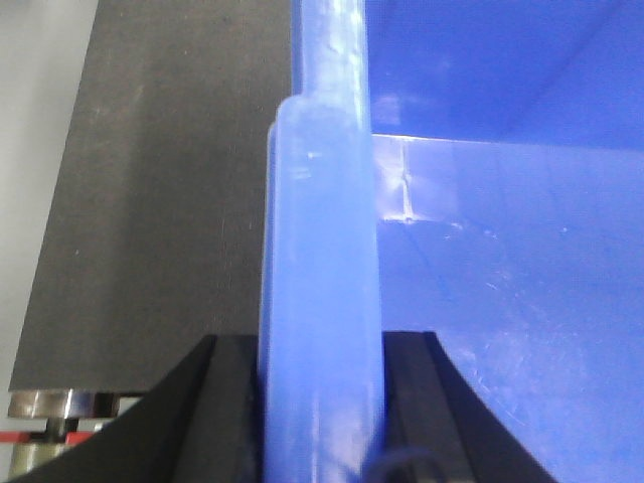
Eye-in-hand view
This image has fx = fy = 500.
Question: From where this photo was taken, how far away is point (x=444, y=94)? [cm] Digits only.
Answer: 27.7

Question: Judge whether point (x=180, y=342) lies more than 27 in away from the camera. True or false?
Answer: false

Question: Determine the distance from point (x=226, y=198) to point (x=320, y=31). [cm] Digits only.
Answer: 36.9

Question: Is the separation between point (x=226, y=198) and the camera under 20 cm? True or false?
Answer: false

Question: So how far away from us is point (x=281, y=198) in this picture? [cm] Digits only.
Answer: 9.4

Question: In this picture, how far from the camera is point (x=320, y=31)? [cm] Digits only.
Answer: 11.1

